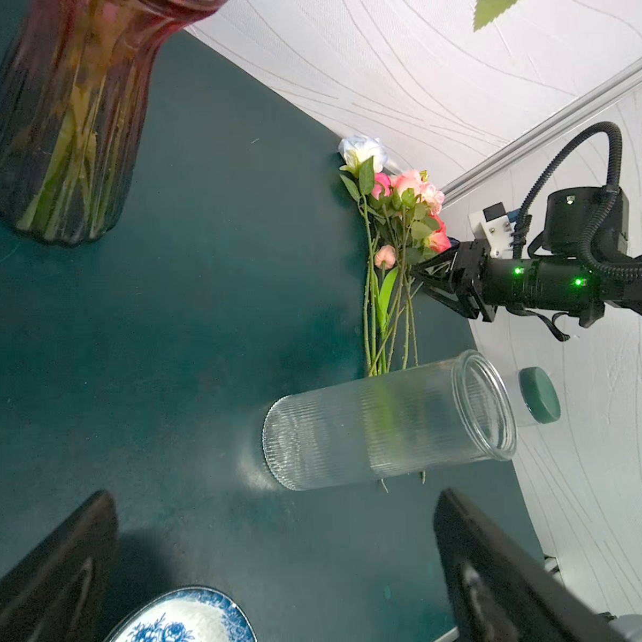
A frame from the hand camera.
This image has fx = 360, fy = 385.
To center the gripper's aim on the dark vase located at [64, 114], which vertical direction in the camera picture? Up.
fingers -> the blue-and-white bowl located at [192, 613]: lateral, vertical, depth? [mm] Left: 54 mm, down: 184 mm, forward: 63 mm.
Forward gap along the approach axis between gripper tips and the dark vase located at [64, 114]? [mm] 177 mm.
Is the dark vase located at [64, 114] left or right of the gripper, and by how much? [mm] Left: 125 mm.
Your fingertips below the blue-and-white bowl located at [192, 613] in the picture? No.
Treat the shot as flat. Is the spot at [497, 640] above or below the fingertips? Below.
